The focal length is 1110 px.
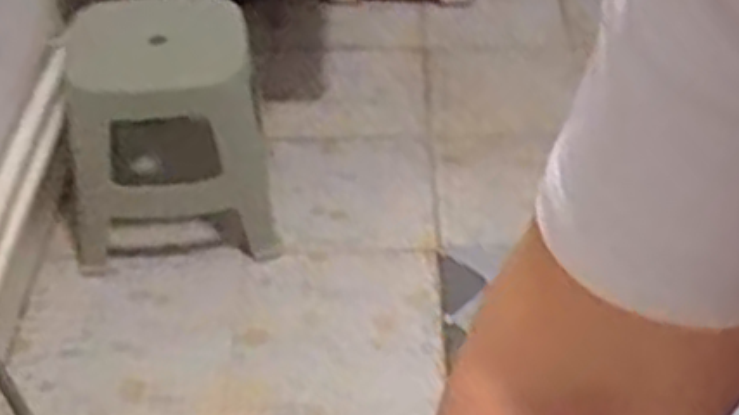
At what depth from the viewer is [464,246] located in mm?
1821

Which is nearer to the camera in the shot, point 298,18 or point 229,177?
point 229,177

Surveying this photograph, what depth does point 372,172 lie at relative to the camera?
1984 mm

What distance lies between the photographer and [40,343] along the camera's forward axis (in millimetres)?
1619

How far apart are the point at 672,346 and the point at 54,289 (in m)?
1.519

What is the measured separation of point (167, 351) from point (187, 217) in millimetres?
257

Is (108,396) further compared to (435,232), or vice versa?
(435,232)

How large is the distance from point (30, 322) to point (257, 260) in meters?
0.345

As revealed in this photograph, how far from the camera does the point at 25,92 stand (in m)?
1.621

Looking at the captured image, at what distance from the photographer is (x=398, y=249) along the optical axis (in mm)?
1813

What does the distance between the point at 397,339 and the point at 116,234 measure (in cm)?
48.3

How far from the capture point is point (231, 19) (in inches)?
72.03

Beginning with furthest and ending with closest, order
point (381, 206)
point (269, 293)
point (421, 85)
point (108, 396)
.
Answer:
point (421, 85)
point (381, 206)
point (269, 293)
point (108, 396)

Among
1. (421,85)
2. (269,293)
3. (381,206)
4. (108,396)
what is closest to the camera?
(108,396)

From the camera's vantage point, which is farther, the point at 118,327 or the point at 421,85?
the point at 421,85

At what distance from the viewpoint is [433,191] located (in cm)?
194.5

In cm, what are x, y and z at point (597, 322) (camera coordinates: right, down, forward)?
(7.3, 3.7, 35.5)

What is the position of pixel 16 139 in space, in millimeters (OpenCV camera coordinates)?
(-467, -92, 1523)

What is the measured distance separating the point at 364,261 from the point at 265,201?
7.56 inches

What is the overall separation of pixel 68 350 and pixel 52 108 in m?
0.374

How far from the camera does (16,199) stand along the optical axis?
1540mm

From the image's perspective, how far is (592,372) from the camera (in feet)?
1.174

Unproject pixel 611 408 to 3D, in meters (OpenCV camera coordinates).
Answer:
(0.079, 0.066, 0.362)
